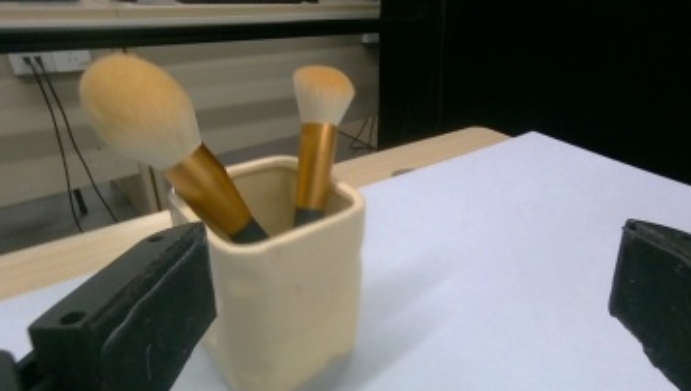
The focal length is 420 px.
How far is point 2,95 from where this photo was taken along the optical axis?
108.5 cm

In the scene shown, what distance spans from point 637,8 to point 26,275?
1141 mm

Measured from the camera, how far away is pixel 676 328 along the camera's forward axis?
70 millimetres

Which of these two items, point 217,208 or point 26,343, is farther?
point 26,343

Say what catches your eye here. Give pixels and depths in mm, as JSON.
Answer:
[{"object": "small brush", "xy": [322, 93], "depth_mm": 234}, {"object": "large brush", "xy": [140, 113], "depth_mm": 183}, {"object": "cup", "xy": [287, 297], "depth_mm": 197}]

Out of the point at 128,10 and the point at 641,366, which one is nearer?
the point at 641,366

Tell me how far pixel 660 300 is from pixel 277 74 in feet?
5.261

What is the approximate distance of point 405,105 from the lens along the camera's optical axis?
4.855ft

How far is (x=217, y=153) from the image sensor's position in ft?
5.077

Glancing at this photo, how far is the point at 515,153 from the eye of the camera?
565 mm

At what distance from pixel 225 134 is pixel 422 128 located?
71.7 cm

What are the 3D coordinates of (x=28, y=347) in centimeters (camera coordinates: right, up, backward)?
(-19.4, -9.3, -26.3)

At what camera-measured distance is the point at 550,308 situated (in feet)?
0.998

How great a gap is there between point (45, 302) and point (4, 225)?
1545 millimetres

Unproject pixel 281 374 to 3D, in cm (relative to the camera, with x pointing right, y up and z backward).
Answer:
(-3.3, -9.4, -22.0)

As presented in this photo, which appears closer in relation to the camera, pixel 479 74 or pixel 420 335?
pixel 420 335

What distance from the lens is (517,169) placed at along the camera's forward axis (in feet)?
1.717

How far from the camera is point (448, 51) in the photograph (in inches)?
56.02
